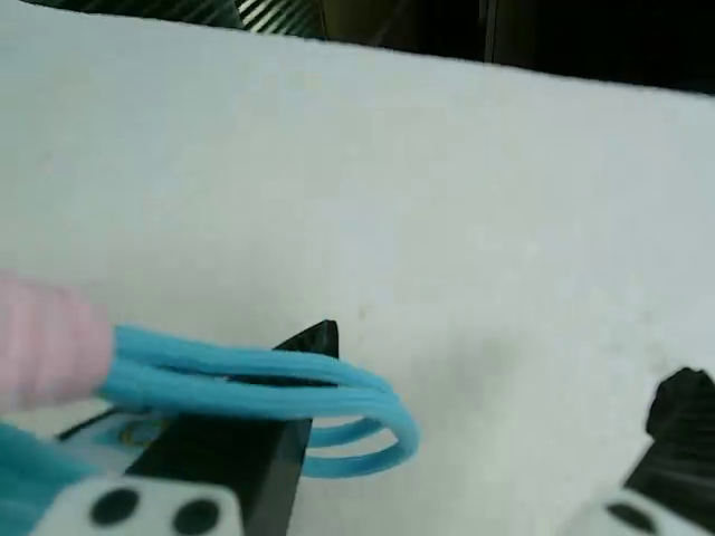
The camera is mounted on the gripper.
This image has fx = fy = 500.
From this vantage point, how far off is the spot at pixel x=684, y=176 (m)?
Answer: 0.257 meters
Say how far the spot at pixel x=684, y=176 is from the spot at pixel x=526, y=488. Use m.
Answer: 0.182 meters
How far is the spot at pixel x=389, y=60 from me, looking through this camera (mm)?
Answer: 360 millimeters
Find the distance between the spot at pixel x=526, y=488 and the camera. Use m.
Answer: 0.174 meters
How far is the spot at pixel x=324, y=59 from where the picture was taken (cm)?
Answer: 37.1 centimeters
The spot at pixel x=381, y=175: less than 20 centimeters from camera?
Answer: No
